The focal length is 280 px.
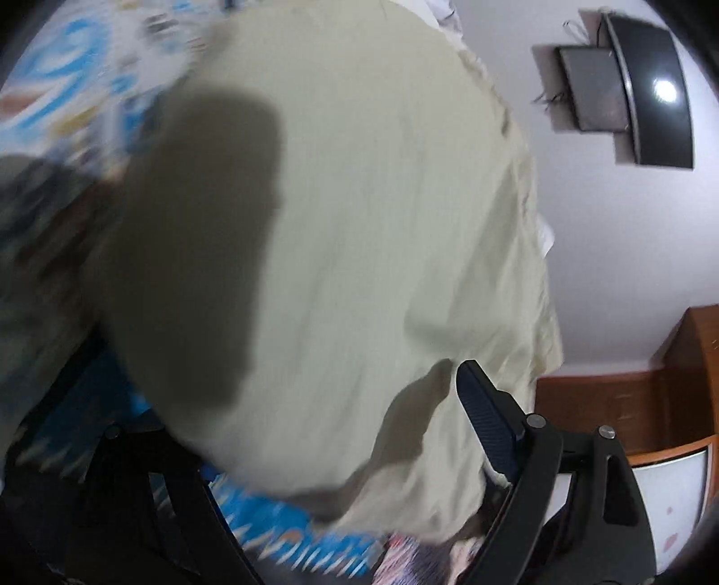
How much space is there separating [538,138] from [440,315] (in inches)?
53.77

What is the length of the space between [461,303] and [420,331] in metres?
0.03

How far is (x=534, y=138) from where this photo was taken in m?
0.96

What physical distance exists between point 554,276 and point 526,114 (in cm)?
98.4

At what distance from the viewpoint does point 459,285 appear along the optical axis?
0.12 m

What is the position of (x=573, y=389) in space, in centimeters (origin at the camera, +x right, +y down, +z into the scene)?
(178.3, 83.0, 170.2)

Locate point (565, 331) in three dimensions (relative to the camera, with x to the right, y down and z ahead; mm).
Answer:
(1525, 312, 1641)

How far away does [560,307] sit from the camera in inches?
60.04

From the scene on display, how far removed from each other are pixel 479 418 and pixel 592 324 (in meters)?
2.16

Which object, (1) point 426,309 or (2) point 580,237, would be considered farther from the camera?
(2) point 580,237

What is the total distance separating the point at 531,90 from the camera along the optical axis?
805 millimetres

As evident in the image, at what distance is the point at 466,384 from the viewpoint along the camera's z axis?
99 mm

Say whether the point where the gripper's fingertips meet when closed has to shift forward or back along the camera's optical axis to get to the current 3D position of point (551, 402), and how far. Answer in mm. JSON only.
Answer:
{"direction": "forward", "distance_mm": 1625}

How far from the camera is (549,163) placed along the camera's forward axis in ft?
3.30

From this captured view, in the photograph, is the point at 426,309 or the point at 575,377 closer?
the point at 426,309

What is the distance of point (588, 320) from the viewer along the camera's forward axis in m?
1.48

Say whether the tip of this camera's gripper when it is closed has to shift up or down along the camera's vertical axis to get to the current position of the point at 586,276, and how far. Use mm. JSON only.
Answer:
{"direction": "up", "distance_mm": 119}

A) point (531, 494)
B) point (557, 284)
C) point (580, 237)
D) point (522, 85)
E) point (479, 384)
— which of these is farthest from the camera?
point (557, 284)

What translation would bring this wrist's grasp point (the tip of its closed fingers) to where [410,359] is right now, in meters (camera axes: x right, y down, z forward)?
(0.019, -0.008, -0.026)

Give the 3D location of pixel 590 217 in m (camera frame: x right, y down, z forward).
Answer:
(1.223, -0.388, 1.060)

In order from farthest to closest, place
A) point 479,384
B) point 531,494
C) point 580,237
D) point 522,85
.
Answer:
point 580,237 → point 522,85 → point 479,384 → point 531,494

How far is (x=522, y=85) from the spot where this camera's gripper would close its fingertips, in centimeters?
136.4

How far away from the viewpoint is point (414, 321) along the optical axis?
0.347ft

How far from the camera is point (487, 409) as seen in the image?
0.08m

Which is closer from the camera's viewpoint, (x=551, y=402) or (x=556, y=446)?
(x=556, y=446)

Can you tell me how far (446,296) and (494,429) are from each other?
59 millimetres
